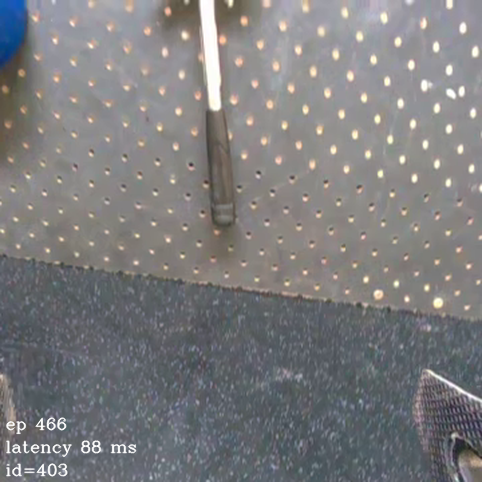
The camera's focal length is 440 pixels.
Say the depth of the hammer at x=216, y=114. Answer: 31.2 centimeters
